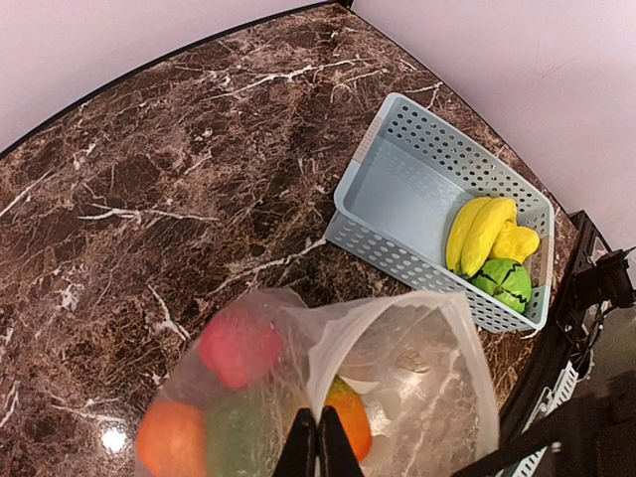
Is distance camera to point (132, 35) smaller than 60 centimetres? yes
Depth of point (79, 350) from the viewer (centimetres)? 28.4 centimetres
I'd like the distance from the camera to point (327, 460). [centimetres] 6.5 centimetres
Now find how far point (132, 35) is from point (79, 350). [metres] 0.433 metres
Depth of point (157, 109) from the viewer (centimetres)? 41.2 centimetres
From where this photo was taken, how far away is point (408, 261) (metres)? 0.345 metres
